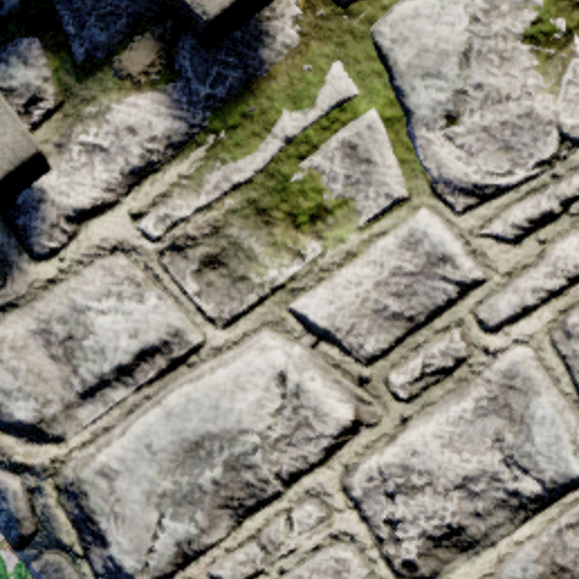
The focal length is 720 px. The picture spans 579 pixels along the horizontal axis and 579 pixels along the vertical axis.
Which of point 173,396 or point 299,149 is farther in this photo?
point 299,149

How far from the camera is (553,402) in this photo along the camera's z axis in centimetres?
286

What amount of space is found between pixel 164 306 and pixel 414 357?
3.10ft

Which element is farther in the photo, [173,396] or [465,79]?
[465,79]

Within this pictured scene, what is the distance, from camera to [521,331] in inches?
113

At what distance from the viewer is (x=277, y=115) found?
278 cm

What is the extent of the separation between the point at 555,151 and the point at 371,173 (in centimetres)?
67

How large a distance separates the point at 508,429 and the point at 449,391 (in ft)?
0.87

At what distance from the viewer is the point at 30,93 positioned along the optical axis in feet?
8.65

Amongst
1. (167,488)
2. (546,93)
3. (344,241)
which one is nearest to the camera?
(167,488)

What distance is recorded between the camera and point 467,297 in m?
2.84

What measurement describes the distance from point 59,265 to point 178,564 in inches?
47.3

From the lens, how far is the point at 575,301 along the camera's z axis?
2.91 meters

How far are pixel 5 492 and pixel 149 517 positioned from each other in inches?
22.4

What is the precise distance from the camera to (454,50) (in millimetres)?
2919

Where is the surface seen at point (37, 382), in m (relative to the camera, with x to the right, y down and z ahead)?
(-0.94, 0.34, 2.53)

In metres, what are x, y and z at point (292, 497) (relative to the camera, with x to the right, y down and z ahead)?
(0.01, 0.78, 2.65)

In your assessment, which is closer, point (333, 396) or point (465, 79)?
point (333, 396)

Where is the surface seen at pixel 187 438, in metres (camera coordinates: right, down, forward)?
(-0.38, 0.56, 2.60)

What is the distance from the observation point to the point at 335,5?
286 centimetres

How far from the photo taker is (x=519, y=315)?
287cm

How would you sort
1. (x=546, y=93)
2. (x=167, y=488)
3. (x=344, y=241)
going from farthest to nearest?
(x=546, y=93) > (x=344, y=241) > (x=167, y=488)

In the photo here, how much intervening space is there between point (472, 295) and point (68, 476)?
164 cm
